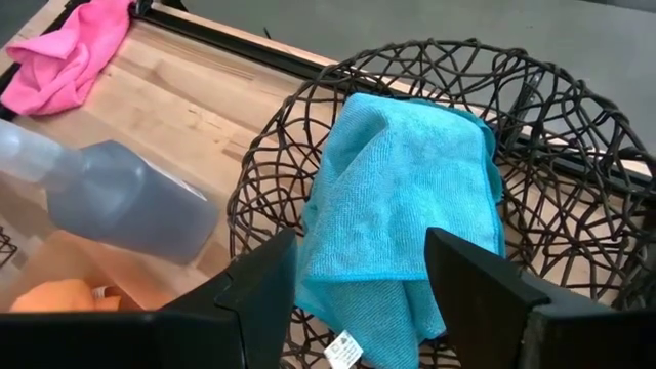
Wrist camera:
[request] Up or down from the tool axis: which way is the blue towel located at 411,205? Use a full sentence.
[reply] In the tool frame, the vertical direction toward the blue towel located at 411,205 is down.
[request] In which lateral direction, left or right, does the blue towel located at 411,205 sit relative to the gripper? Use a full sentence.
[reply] For alignment with the blue towel located at 411,205, the direction of travel is right.
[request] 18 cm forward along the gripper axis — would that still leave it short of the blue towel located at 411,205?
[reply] no
